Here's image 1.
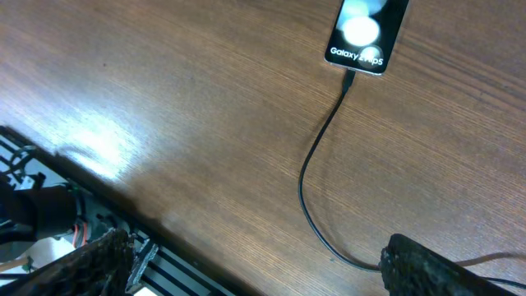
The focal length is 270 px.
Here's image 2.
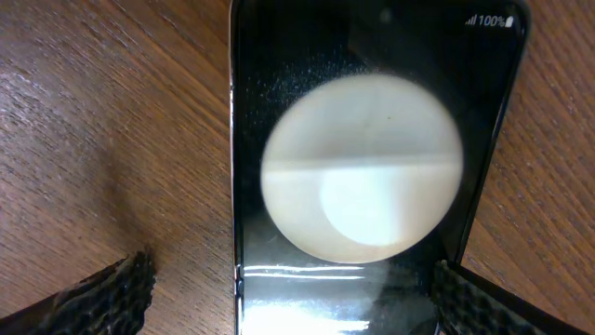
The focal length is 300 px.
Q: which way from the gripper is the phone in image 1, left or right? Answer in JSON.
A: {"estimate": "right"}
